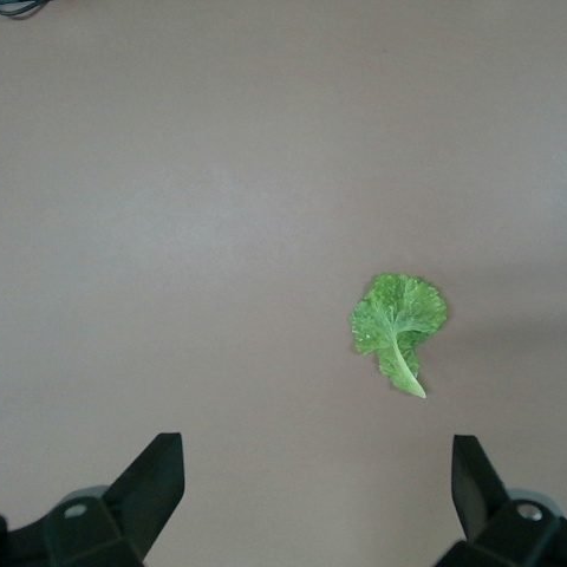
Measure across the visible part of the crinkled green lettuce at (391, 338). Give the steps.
True size ≈ 13.9 cm
Opposite edges: (382, 373), (409, 276)
Apparent size = √((409 − 382)² + (373 − 276)²) = 101 px
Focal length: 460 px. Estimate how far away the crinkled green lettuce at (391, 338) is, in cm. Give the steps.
Distance from the camera = focal length × true size / apparent size = 460 × 13.9 / 101 = 63.3 cm
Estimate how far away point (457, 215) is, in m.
0.617
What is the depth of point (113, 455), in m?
0.665
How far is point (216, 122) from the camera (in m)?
0.613
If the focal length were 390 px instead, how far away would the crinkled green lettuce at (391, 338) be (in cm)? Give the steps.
Distance from the camera = focal length × true size / apparent size = 390 × 13.9 / 101 = 53.7 cm
